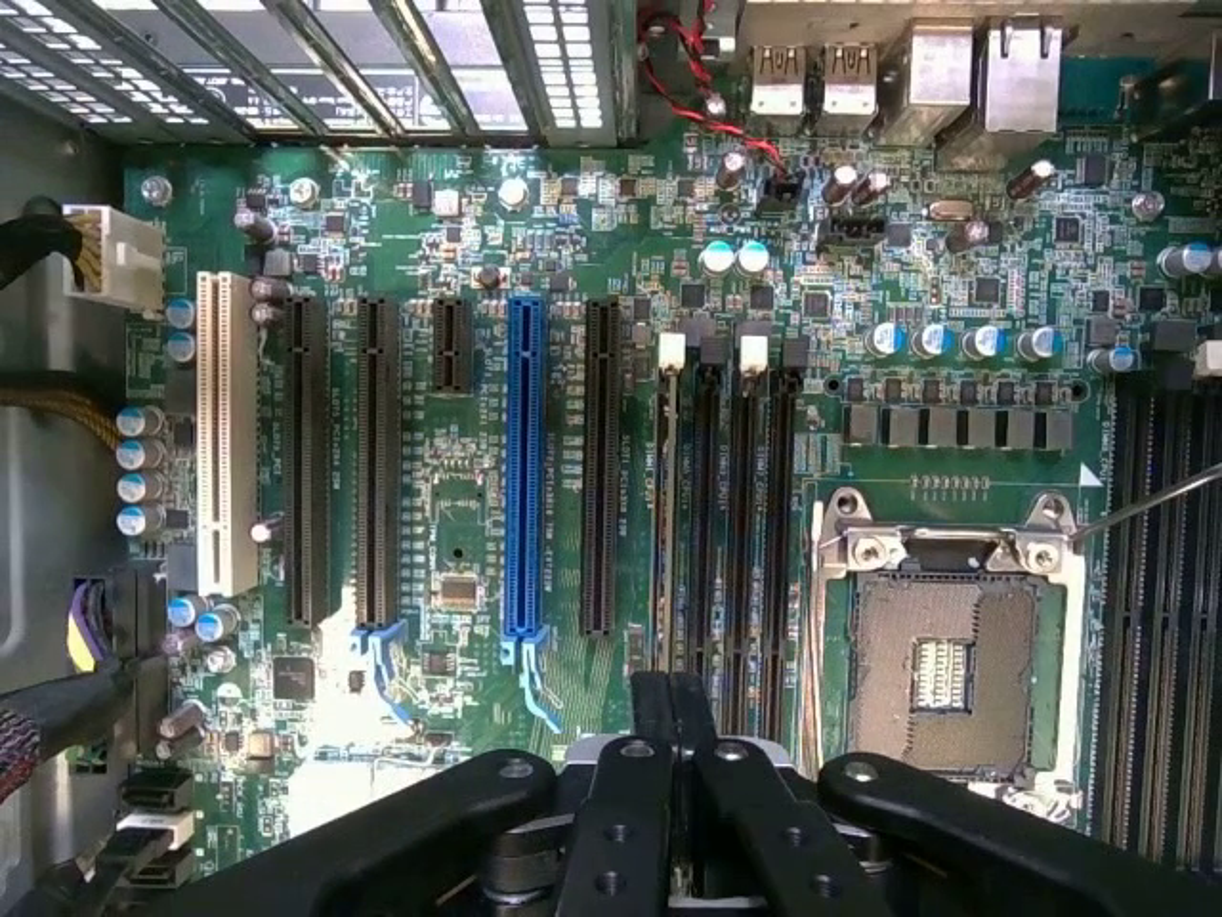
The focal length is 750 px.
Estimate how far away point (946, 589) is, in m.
0.205
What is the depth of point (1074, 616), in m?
0.206
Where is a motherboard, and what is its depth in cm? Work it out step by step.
Position in the image: (531, 428)
Edge pixels: (158, 511), (1110, 474)
Apparent span = √((1110 - 158)² + (511 - 474)²) = 953 px
True span ≈ 26.6 cm
Distance from the camera = focal length · true span / apparent span = 750 · 26.6 / 953 = 20.9 cm
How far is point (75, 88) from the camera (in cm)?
17.5
